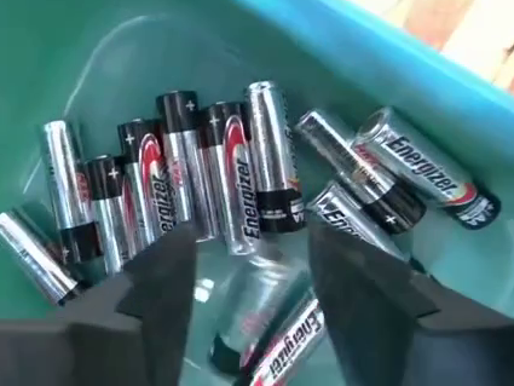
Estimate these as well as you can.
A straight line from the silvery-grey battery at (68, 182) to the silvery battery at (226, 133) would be 0.054 m long.
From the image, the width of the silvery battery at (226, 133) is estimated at 0.013 m.
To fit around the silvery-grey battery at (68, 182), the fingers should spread 0.013 m.
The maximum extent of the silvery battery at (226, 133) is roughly 0.048 m.
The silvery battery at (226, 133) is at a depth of 0.122 m.
